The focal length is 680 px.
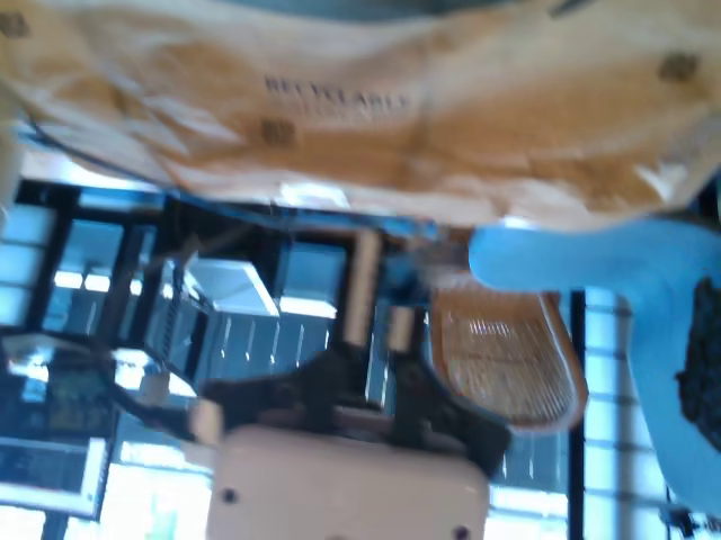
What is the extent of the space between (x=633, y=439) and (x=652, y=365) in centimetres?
71.6

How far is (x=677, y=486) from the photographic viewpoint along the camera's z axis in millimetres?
1438

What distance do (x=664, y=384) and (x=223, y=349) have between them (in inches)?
64.30

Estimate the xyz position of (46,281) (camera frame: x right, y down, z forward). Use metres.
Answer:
(-1.124, 0.027, 2.498)

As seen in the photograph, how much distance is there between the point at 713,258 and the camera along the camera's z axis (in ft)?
4.763

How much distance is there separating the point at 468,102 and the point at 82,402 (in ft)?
5.534

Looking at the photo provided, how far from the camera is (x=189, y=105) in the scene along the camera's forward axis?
17.64 inches

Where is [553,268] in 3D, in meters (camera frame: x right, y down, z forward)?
(0.447, -0.014, 1.570)

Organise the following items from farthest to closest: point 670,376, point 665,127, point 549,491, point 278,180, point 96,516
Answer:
1. point 549,491
2. point 96,516
3. point 670,376
4. point 278,180
5. point 665,127

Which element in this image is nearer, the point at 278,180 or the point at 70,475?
the point at 278,180

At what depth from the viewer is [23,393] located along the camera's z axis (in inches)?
79.55

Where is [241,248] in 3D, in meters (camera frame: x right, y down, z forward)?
(-0.294, -0.067, 1.734)

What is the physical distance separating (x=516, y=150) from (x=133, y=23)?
245mm

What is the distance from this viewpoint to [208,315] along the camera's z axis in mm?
2241

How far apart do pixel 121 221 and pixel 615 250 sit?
5.549 ft

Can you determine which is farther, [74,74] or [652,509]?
[652,509]

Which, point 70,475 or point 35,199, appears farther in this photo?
point 35,199

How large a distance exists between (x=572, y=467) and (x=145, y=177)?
204.4 cm

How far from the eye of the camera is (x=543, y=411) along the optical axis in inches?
82.85

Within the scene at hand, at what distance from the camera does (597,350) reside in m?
2.268

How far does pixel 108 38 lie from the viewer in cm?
40.0

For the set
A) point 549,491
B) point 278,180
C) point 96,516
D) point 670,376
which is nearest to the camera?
point 278,180

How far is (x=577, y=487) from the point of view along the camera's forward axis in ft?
7.253
